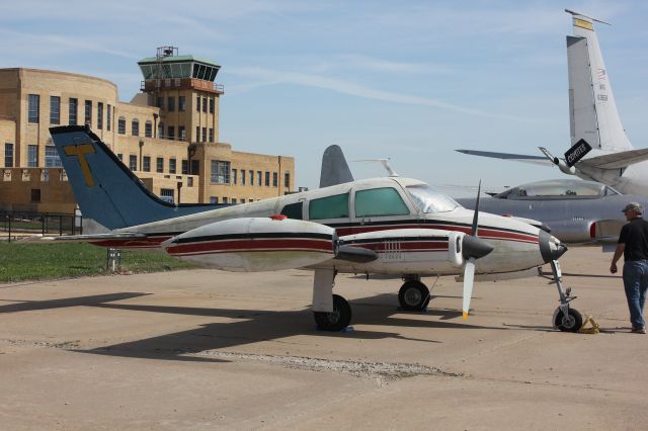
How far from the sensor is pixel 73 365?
27.8ft

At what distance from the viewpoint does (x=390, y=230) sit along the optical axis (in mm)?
11305

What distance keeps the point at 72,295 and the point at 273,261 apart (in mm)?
6940

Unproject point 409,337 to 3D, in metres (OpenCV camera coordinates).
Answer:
(1.20, 1.71, 10.64)

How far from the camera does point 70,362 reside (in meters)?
8.64

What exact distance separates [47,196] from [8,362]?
61385 millimetres

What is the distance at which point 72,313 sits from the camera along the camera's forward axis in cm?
1282

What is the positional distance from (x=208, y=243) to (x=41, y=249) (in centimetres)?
1946

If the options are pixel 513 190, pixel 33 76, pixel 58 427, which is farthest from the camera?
pixel 33 76

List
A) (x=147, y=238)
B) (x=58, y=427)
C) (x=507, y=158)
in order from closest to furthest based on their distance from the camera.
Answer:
(x=58, y=427)
(x=147, y=238)
(x=507, y=158)

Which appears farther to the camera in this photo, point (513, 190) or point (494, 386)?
point (513, 190)

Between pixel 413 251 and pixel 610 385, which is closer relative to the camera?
pixel 610 385

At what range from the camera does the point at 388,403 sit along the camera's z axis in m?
6.88

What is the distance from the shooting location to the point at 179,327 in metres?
11.5

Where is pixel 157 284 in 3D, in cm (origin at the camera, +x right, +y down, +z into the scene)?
(-388, 162, 1767)

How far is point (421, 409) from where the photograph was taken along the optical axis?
6652 mm

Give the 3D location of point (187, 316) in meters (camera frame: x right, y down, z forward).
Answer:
(-2.29, 1.70, 12.78)

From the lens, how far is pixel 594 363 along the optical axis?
874 cm

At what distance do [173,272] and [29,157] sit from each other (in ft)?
189

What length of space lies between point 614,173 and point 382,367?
2222cm

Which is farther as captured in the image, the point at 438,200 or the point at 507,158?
the point at 507,158

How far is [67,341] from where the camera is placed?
10109mm

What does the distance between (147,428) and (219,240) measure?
13.8ft
